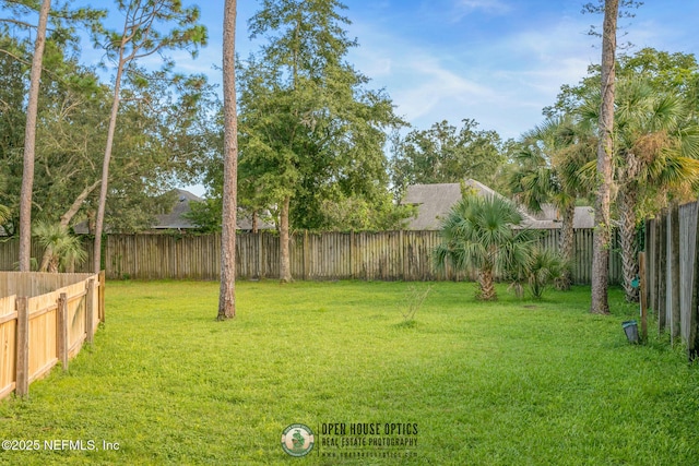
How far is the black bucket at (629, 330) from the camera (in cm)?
767.6
